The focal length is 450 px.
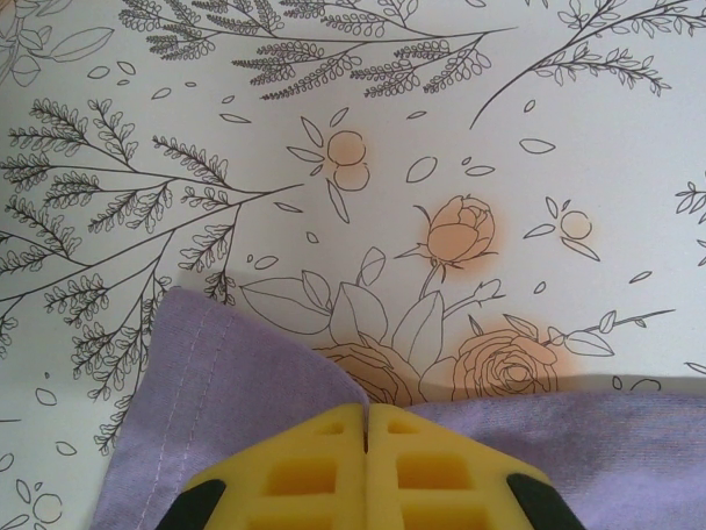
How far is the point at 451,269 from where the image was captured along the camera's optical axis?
118 mm

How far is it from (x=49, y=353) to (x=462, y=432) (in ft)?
0.376

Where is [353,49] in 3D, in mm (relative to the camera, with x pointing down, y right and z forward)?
(-61, 0, 127)

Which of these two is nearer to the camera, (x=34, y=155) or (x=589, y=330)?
(x=589, y=330)

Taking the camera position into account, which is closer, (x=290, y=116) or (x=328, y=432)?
(x=328, y=432)

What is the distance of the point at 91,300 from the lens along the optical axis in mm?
127

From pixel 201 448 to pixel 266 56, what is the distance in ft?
0.358

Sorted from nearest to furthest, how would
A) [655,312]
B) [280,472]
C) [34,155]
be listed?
[280,472]
[655,312]
[34,155]

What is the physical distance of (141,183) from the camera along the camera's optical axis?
0.129 meters

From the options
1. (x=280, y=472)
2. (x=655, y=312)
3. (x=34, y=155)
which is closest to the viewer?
(x=280, y=472)

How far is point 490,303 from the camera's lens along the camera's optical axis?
4.58 inches

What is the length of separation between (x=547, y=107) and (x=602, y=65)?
1.9cm

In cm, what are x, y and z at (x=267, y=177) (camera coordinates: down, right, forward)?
(-2.4, -2.4, 12.5)

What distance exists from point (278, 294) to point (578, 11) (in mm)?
113

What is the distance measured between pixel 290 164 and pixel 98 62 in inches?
2.69

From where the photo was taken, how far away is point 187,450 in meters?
0.119

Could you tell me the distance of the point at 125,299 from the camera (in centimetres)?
12.6

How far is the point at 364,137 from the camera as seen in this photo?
0.124 meters

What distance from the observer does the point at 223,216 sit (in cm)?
12.6

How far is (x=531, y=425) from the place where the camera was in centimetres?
11.0

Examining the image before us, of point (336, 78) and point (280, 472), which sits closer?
point (280, 472)

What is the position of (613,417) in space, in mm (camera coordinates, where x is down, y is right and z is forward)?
(37, 63, 108)

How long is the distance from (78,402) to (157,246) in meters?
0.048
